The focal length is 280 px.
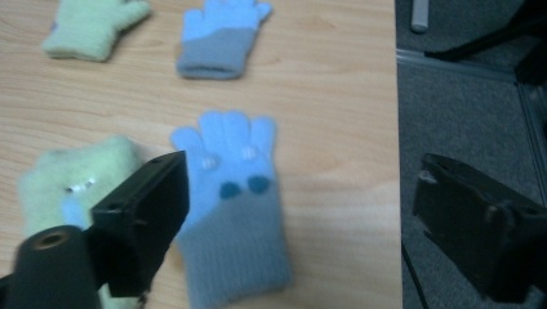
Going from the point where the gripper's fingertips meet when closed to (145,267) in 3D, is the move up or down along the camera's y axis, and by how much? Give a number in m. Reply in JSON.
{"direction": "down", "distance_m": 0.020}

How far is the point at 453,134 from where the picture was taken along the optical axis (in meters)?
1.00

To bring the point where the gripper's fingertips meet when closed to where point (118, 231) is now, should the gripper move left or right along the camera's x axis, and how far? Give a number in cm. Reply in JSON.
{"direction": "left", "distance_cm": 4.3}

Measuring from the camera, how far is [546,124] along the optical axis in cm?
101.9

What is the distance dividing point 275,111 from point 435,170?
6.26 inches

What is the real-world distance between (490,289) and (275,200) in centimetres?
12.2

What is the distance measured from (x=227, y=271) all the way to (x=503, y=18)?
183.8cm

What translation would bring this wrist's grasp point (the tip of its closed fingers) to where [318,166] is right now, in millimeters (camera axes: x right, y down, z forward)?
(23, 3, 89)

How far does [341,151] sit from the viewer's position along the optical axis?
20.8 cm

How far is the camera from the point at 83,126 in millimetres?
220

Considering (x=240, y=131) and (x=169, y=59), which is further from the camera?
(x=169, y=59)

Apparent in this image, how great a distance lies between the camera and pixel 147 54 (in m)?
0.27

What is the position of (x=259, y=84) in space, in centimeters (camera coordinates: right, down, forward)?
(-1.1, -6.1, 24.5)

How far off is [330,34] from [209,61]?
129mm

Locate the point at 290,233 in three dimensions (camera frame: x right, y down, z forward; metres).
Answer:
(0.011, 0.050, 0.176)

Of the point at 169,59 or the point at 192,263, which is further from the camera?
the point at 169,59

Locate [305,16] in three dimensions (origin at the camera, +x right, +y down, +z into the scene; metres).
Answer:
(0.034, -0.148, 0.299)

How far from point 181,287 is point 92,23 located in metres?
0.25

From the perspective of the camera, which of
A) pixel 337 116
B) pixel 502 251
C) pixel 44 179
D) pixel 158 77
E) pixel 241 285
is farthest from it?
pixel 158 77

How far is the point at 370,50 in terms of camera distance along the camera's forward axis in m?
0.27

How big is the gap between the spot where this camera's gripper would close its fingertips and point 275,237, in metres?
0.07

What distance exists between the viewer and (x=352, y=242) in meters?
0.17

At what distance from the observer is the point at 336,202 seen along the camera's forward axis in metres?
0.19

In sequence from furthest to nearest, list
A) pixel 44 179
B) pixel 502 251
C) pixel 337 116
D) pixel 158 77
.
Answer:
1. pixel 158 77
2. pixel 337 116
3. pixel 44 179
4. pixel 502 251

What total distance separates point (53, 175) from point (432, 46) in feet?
4.80

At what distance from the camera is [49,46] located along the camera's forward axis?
251 mm
